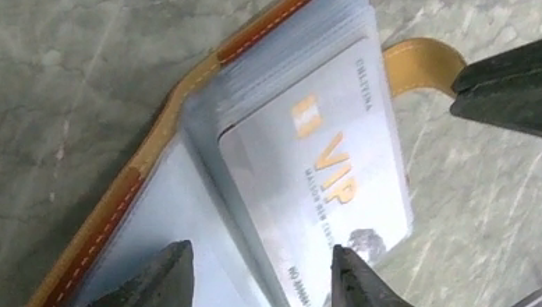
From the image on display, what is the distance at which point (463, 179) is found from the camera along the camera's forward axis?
0.300m

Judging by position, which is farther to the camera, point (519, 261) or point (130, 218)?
point (519, 261)

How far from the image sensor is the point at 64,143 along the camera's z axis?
0.143 m

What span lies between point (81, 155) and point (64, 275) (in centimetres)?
2.9

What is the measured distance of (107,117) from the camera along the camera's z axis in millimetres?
148

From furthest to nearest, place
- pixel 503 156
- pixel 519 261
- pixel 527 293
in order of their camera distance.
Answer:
pixel 527 293 > pixel 519 261 > pixel 503 156

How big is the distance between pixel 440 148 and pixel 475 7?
0.205ft

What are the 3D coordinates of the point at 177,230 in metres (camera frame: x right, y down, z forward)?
(-0.024, 0.020, 0.152)

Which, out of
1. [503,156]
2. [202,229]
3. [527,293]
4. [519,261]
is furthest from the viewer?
[527,293]

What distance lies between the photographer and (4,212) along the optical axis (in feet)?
0.450

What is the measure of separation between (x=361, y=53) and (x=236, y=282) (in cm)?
7.5

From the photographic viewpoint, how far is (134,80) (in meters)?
0.151

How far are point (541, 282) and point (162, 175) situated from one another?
0.406 metres

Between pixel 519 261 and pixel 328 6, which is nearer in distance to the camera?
pixel 328 6

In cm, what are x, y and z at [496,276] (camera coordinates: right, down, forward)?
(14.7, 8.0, 38.2)

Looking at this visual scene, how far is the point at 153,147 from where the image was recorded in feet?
0.504

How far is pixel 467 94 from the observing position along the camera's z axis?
6.21 inches

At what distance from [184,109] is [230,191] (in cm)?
2.5

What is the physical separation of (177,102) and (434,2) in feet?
0.401

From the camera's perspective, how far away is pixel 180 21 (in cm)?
15.5

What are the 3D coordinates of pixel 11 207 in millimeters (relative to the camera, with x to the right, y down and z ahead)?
(-59, 12, 138)

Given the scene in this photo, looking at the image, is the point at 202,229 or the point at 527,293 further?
the point at 527,293

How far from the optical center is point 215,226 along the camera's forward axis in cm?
16.5
